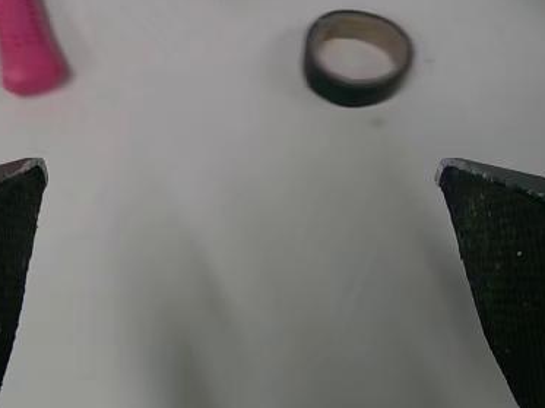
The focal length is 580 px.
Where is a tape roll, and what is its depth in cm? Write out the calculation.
Location: (370, 28)
Endpoints: (304, 50), (409, 68)
Apparent span = sqrt((409 - 304)^2 + (68 - 50)^2) = 107 px
Actual span ≈ 4.0 cm
Depth = focal length * actual span / apparent span = 580 * 4.0 / 107 = 21.7 cm
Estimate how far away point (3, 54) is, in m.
0.222
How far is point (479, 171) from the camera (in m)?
0.089
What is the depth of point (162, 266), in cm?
18.3
